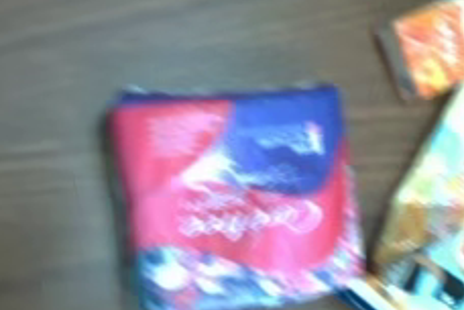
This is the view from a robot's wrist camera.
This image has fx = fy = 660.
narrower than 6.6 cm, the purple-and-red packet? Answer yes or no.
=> No.
